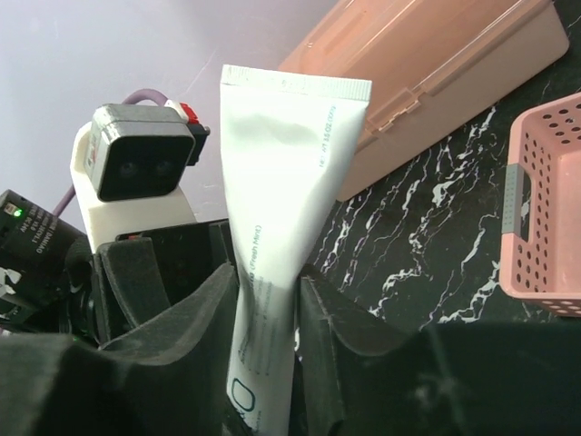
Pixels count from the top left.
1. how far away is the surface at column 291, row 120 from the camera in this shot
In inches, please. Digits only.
4.8
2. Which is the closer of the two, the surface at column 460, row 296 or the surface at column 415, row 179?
surface at column 460, row 296
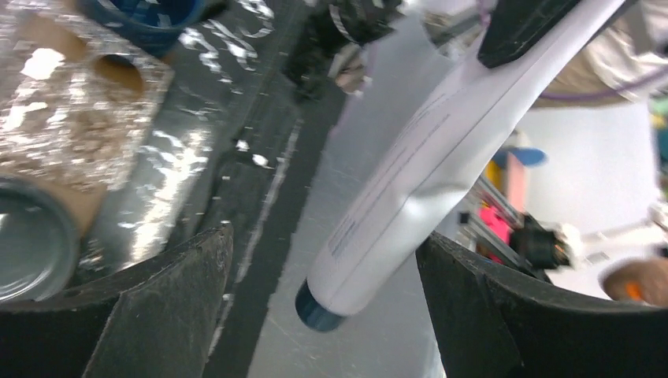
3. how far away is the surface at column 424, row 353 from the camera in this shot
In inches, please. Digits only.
24.4
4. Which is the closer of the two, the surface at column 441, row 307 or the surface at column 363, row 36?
surface at column 441, row 307
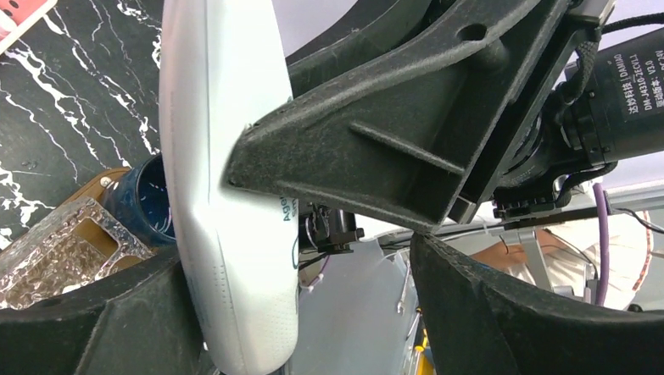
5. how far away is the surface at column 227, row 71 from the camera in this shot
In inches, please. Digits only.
3.0
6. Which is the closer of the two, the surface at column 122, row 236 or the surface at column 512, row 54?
surface at column 512, row 54
